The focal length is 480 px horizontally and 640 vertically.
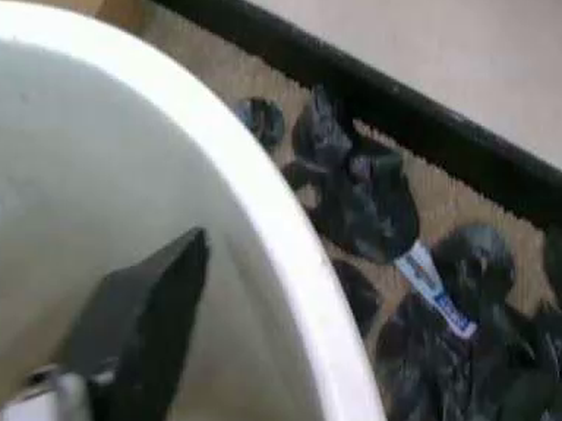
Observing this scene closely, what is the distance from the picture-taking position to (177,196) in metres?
0.142

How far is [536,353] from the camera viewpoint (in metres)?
0.332

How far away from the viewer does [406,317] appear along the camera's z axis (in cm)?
36.5

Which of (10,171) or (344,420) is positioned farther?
(10,171)

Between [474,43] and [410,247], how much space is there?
0.132 m

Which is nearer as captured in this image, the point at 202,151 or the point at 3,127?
the point at 202,151

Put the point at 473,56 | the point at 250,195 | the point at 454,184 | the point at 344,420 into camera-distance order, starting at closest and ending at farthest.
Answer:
the point at 344,420, the point at 250,195, the point at 473,56, the point at 454,184

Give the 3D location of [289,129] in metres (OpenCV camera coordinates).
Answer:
(0.009, -0.057, 0.457)

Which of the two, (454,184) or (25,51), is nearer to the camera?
(25,51)

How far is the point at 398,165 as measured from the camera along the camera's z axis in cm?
41.7

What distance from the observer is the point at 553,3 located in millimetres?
269

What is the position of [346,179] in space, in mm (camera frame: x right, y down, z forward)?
(59, -21, 422)

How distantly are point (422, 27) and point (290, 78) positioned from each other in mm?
165

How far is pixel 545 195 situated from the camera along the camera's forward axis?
1.147 feet

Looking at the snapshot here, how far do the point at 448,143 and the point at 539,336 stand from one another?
0.135 m

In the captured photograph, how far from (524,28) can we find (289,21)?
0.209 meters

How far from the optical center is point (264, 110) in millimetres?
467

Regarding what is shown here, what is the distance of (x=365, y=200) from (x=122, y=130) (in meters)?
0.294

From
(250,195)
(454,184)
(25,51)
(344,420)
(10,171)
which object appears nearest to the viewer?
(344,420)

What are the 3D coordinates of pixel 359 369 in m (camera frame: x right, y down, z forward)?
(0.014, 0.021, 0.082)

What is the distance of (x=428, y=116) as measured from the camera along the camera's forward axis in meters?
0.385

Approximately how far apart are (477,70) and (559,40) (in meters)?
0.060

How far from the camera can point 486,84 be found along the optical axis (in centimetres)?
33.2
